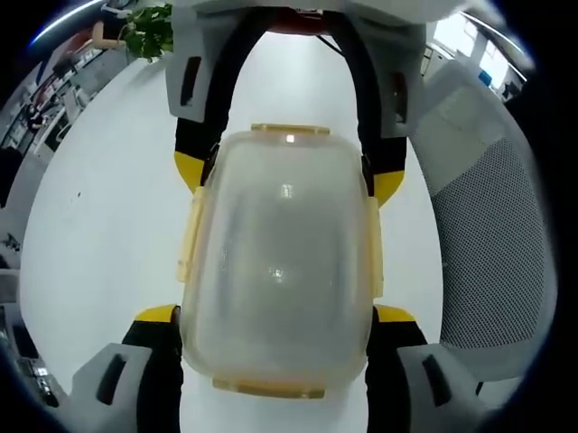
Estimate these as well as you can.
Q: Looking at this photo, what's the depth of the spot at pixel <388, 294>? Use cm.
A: 15.4
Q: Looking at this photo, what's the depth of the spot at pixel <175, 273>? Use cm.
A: 16.4
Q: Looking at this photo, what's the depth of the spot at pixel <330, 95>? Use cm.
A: 26.7
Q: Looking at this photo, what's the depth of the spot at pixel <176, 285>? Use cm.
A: 15.9
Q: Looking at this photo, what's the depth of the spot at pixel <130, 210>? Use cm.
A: 19.1
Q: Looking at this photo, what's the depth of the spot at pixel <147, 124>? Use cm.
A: 25.8
